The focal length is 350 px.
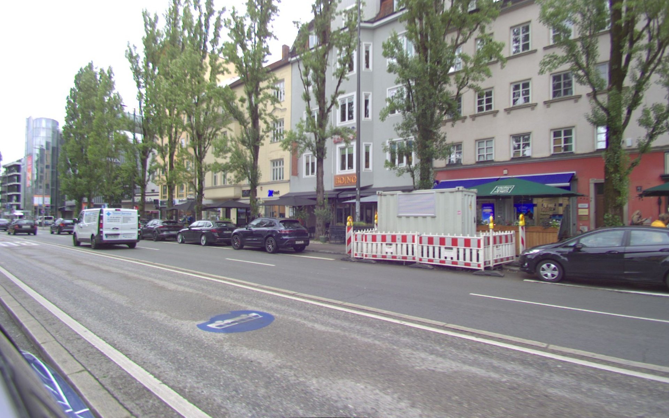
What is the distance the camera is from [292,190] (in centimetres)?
3191

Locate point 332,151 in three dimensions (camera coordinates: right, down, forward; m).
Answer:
(0.24, -4.41, 27.87)

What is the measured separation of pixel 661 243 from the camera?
8.60 metres

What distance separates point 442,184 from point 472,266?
487 inches

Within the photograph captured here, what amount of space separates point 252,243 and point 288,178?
53.2 ft

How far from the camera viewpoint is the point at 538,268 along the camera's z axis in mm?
9103

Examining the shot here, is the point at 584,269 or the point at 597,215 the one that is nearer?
the point at 584,269

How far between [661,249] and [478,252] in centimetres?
466

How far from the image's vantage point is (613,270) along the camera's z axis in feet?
26.4

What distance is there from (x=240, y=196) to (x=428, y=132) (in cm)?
2517

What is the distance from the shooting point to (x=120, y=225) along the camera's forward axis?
52.7 feet

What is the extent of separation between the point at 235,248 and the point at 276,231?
10.8 feet

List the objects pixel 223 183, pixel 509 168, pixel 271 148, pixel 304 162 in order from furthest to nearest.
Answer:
pixel 223 183, pixel 271 148, pixel 304 162, pixel 509 168

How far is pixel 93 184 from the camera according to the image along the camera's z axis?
167ft

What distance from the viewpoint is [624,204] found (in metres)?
12.0

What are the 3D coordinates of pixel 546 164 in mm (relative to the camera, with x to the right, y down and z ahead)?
(11714, -2272, 18766)

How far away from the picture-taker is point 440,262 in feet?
35.5

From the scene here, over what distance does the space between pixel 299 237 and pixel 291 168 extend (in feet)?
52.8

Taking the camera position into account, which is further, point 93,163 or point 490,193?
point 93,163

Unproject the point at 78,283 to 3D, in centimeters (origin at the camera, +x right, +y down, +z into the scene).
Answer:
(-523, 153, 725)

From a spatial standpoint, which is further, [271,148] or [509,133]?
[271,148]

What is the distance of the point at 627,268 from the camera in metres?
7.86

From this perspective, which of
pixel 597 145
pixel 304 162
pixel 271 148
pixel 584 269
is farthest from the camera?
pixel 271 148
